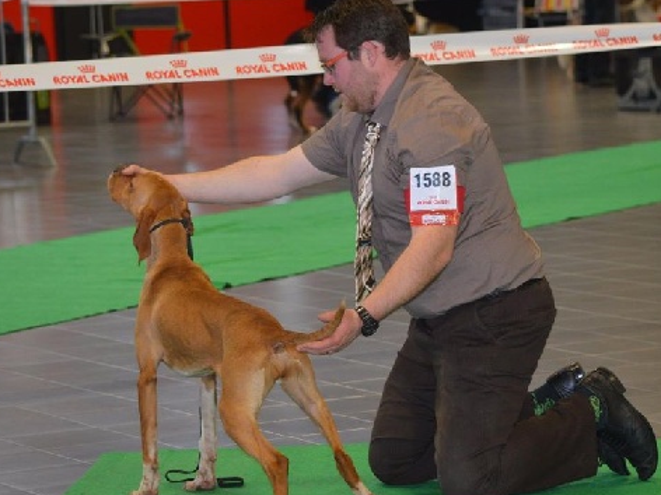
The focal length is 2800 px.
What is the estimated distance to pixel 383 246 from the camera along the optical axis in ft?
27.1

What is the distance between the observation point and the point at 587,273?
1409 cm

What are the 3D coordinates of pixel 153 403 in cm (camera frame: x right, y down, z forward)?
(-50, 44, 795)

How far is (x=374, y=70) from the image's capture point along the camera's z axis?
25.9ft

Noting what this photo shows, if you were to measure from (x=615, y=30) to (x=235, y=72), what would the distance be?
2.10 m

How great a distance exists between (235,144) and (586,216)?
7.63 m

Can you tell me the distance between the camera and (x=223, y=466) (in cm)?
896

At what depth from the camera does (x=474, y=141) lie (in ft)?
26.0

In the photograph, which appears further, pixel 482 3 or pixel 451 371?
pixel 482 3

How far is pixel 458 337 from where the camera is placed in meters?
8.18

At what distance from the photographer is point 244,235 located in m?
16.5

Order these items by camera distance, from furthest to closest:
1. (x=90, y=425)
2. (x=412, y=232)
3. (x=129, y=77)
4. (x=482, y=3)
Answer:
1. (x=482, y=3)
2. (x=129, y=77)
3. (x=90, y=425)
4. (x=412, y=232)

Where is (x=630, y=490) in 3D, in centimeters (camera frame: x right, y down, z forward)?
(89, 72, 827)

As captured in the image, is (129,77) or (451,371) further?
(129,77)

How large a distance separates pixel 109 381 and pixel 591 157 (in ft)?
35.0

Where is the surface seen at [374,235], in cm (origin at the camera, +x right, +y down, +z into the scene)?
(13, -4, 825)

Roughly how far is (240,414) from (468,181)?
42.4 inches

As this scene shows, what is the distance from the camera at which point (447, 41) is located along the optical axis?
592 inches

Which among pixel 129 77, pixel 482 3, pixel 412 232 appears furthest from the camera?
pixel 482 3

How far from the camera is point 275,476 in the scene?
748 centimetres

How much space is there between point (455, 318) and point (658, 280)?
5.58 metres

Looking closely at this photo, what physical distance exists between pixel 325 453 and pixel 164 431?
892 mm
